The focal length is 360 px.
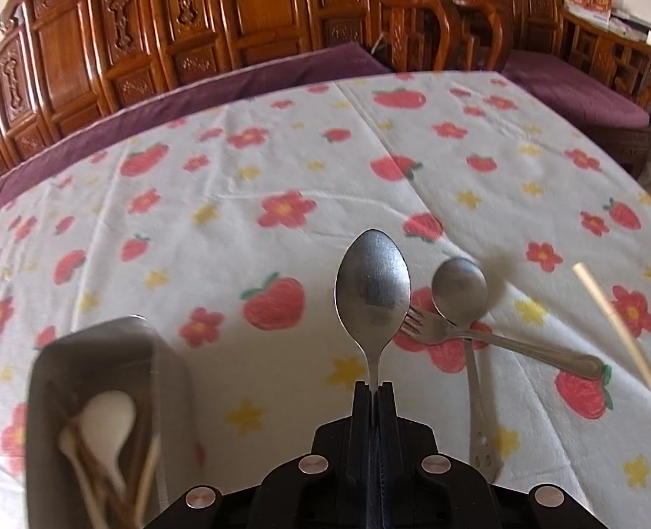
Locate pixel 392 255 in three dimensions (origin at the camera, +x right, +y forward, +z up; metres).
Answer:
(0.026, 0.137, 0.003)

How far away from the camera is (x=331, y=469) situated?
0.073 metres

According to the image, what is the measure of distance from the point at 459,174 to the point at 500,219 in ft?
0.247

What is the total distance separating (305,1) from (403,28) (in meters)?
0.389

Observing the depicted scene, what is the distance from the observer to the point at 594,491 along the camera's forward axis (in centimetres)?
14.7

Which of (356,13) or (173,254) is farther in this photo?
(356,13)

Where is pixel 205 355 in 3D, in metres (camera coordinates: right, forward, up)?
(-0.090, 0.250, -0.064)

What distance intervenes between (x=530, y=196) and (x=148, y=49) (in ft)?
3.883

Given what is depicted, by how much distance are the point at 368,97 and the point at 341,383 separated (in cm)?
43.7

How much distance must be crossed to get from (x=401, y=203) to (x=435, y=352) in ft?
0.512

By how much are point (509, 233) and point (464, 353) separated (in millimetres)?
135

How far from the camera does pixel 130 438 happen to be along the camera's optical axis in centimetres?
20.0

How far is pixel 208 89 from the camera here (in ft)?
3.030

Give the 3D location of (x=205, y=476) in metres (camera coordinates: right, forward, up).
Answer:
(-0.080, 0.192, -0.130)

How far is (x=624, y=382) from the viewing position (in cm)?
19.0

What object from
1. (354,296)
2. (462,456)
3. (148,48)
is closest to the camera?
(354,296)

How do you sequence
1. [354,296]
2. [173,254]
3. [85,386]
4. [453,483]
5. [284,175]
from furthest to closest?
[284,175], [173,254], [85,386], [354,296], [453,483]

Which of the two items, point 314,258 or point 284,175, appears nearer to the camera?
point 314,258

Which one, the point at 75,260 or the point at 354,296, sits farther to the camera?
the point at 75,260

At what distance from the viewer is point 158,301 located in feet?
0.948

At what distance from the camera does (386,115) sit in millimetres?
458

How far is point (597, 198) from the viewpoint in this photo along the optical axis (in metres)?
0.325

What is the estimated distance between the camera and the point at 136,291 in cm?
30.0
